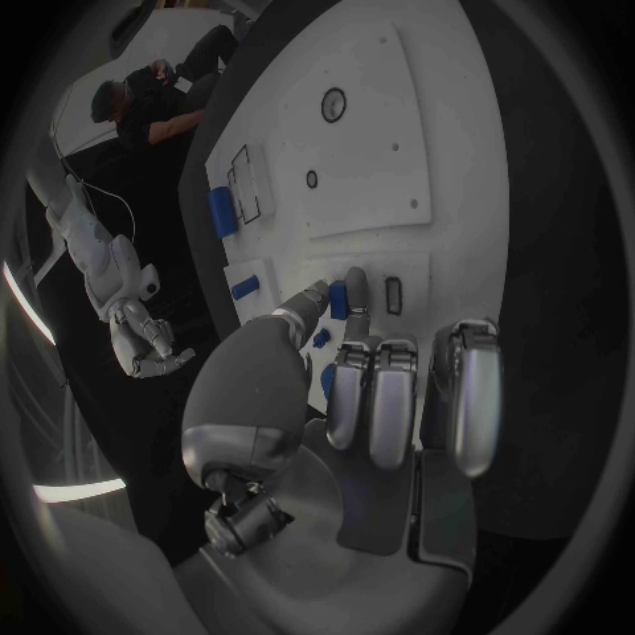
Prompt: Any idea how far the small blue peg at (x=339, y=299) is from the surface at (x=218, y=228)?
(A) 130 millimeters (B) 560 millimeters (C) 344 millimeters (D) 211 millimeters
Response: (D)

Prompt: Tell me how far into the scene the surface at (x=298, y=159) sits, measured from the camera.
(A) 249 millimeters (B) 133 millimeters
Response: (B)

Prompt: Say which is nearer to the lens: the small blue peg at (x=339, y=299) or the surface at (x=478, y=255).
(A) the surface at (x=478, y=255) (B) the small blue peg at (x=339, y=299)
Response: (A)

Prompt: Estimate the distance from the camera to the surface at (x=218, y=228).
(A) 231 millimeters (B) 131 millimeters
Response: (A)

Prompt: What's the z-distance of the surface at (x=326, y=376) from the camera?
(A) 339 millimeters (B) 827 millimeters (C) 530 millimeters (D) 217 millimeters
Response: (D)

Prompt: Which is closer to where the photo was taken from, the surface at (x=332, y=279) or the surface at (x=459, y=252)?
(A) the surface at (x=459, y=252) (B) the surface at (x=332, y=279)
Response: (A)

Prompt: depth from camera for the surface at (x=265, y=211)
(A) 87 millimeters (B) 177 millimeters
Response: (B)

